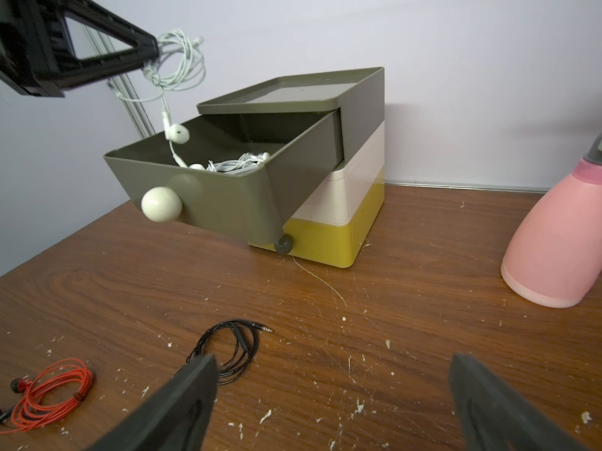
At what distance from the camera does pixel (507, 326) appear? 10.2 in
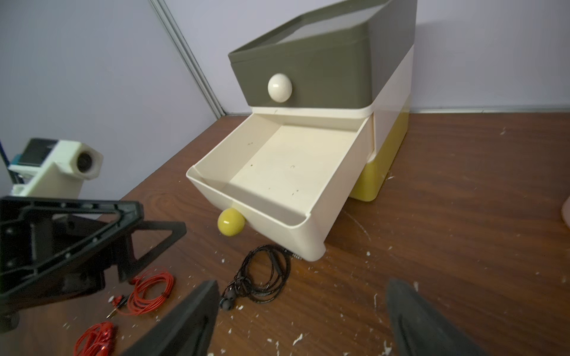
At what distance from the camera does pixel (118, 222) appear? 6.6 in
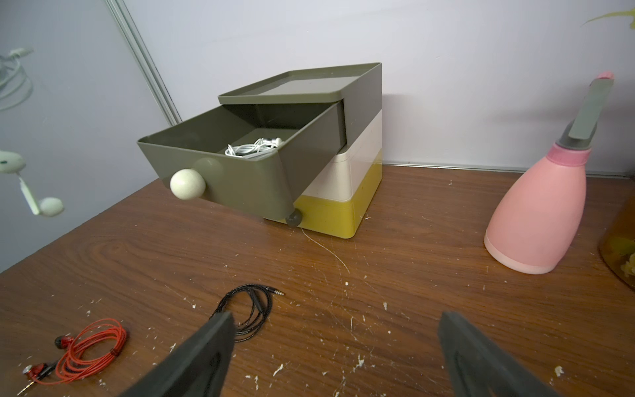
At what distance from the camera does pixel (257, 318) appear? 11.5 in
